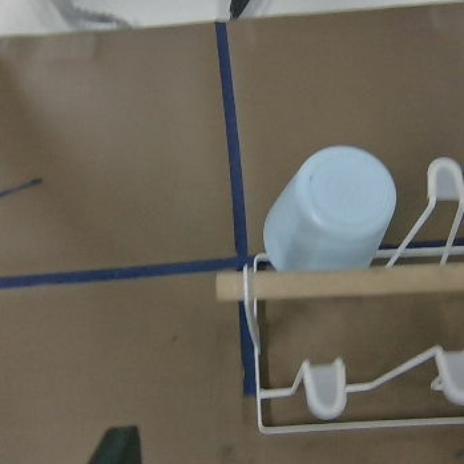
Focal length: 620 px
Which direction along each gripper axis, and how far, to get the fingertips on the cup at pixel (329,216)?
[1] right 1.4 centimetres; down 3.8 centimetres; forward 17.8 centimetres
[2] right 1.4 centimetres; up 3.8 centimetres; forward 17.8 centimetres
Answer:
2
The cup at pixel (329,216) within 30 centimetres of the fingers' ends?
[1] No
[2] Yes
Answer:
2
